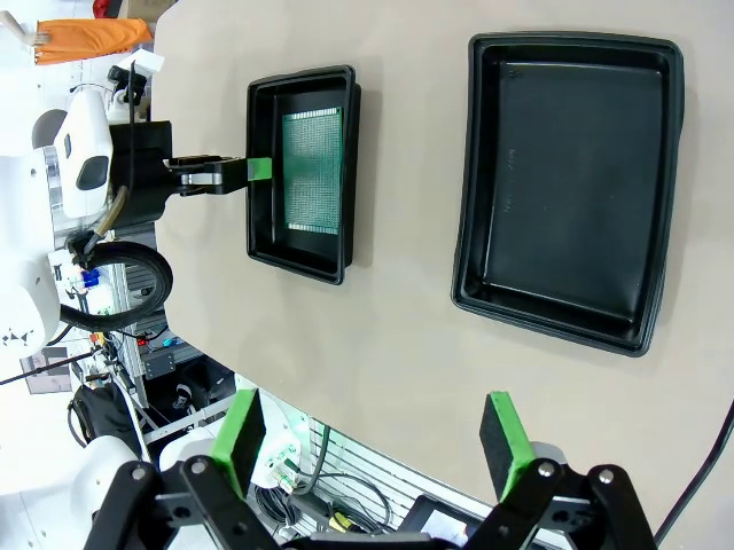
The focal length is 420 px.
ok so the tabletop @ (390,172) and pixel (242,237), which one is further away from the camera in this shot
[1] pixel (242,237)
[2] the tabletop @ (390,172)
1
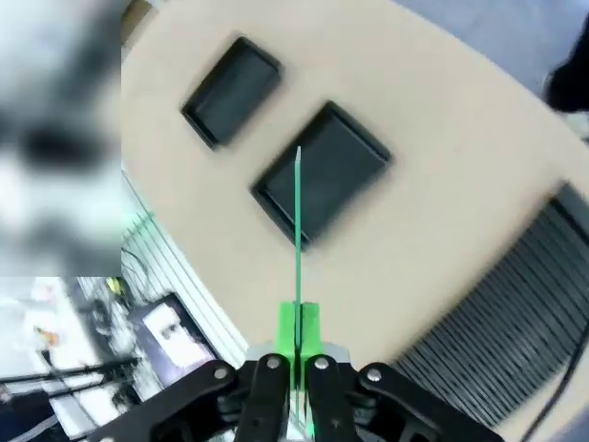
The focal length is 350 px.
ok so pixel (432,201) and the trays @ (231,91), which one is further away from the camera in this shot
[1] pixel (432,201)
[2] the trays @ (231,91)
2
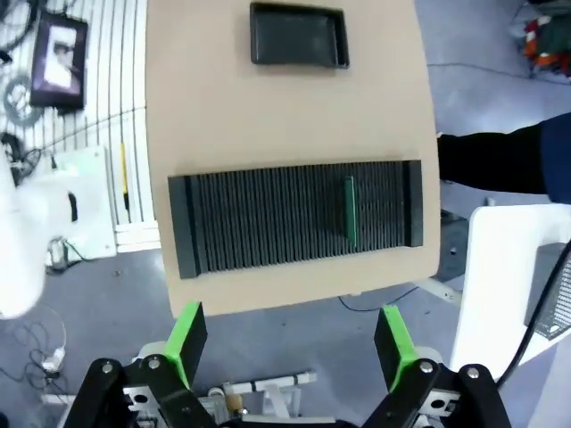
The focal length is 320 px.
ok so pixel (351,391) and pixel (62,271), which one is further away from the camera in this shot
[1] pixel (62,271)
[2] pixel (351,391)
2
